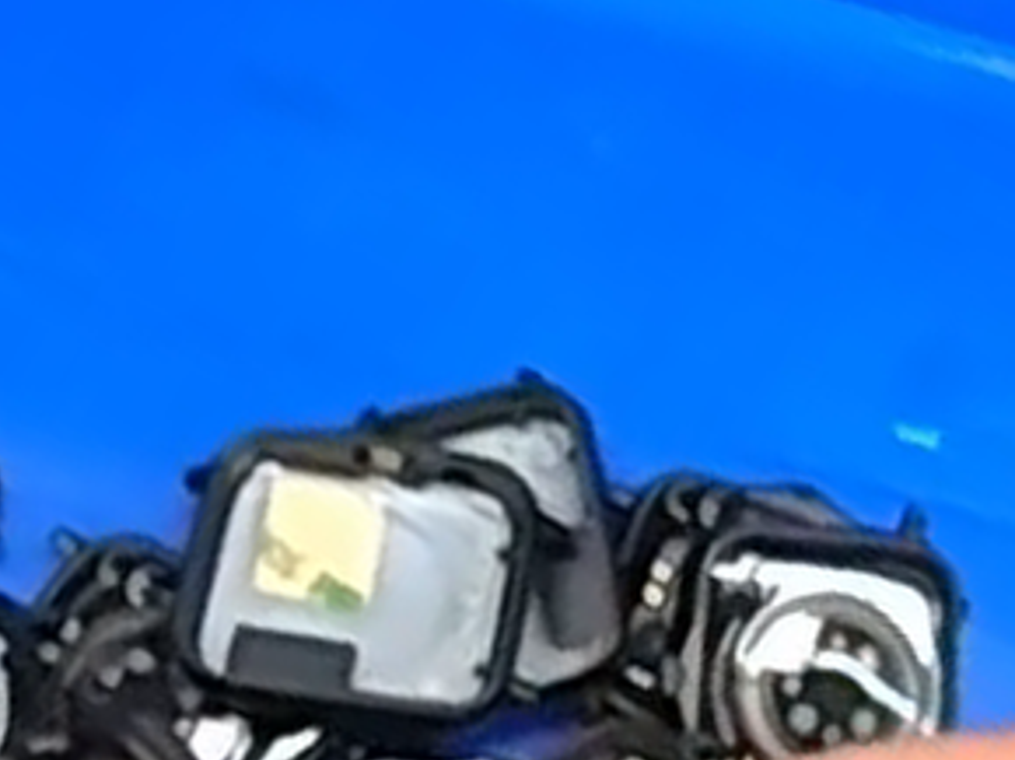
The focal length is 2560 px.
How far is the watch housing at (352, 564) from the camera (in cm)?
33.0
